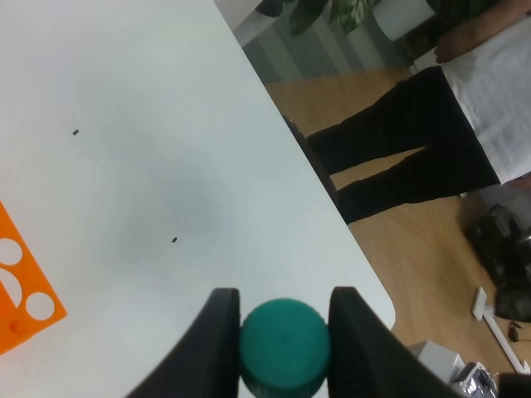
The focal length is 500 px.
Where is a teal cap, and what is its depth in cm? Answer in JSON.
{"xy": [284, 337], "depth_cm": 10.8}
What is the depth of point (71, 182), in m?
0.48
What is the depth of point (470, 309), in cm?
330.3
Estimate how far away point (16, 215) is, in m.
0.43
